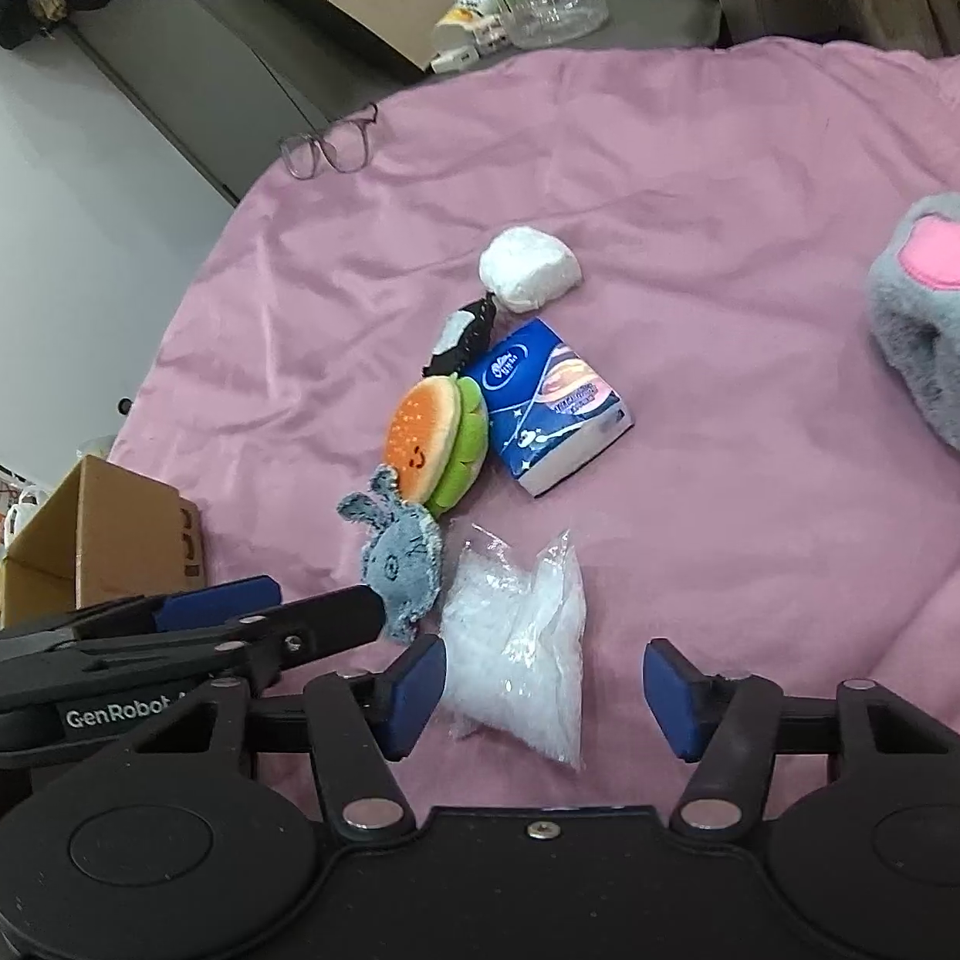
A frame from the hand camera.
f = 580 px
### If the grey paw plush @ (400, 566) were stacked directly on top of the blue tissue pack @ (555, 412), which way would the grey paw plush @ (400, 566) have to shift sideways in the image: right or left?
Right.

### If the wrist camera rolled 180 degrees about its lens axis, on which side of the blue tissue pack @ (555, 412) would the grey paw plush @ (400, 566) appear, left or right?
Right.

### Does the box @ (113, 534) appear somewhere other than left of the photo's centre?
No.

